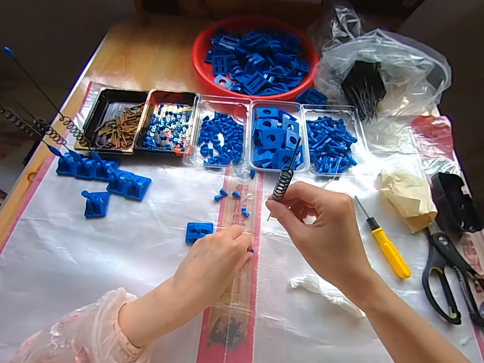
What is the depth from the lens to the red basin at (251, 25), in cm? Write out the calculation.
Edges: (191, 53), (319, 60)
Physical size parallel to the image plane ≈ 31.1 cm
Apparent size = √((319 − 191)² + (60 − 53)²) = 128 px
Focal length ≈ 220 px
Distance = focal length × physical size / apparent size = 220 × 31.1 / 128 = 53.5 cm
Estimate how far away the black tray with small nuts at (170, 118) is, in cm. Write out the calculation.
Edges: (173, 91), (160, 152)
Physical size parallel to the image plane ≈ 12.8 cm
Apparent size = √((173 − 160)² + (152 − 91)²) = 62 px
Distance = focal length × physical size / apparent size = 220 × 12.8 / 62 = 45.4 cm
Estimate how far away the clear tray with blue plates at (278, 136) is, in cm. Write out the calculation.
Edges: (276, 101), (276, 172)
Physical size parallel to the image plane ≈ 14.1 cm
Apparent size = 172 − 101 = 71 px
Distance = focal length × physical size / apparent size = 220 × 14.1 / 71 = 43.7 cm
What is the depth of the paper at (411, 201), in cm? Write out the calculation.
Edges: (383, 169), (427, 226)
Physical size parallel to the image plane ≈ 12.8 cm
Apparent size = √((427 − 383)² + (226 − 169)²) = 72 px
Distance = focal length × physical size / apparent size = 220 × 12.8 / 72 = 39.1 cm
